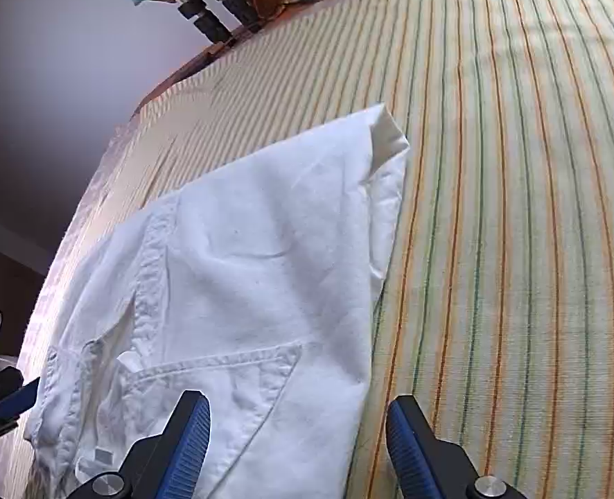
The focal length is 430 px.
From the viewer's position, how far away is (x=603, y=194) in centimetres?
10.9

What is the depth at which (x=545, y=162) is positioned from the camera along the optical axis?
0.130 metres

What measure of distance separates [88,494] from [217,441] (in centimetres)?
6.1

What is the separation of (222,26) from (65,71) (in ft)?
1.153

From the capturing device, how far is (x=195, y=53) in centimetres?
53.4

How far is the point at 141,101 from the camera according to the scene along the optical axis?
629mm

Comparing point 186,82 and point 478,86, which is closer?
point 478,86

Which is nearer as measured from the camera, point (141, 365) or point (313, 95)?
point (141, 365)

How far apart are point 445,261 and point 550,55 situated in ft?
0.339

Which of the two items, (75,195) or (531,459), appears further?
(75,195)

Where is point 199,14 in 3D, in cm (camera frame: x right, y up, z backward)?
(-11.7, 27.0, -42.3)

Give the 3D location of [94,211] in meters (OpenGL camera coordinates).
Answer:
(-0.235, 0.047, -0.436)

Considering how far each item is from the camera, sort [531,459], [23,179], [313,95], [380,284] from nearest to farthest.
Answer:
[531,459] < [380,284] < [313,95] < [23,179]

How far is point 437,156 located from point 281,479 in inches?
5.15

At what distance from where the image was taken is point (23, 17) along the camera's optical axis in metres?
0.492

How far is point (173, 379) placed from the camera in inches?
5.88

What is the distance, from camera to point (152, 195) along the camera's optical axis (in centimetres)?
32.6

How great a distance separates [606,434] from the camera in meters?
0.081

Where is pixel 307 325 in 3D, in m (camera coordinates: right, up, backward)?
(0.000, -0.025, -0.143)

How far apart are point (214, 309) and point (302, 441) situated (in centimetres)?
6.5

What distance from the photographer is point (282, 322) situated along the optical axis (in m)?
0.146

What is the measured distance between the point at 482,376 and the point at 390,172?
9.0 cm

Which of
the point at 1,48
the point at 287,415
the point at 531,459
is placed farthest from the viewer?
the point at 1,48
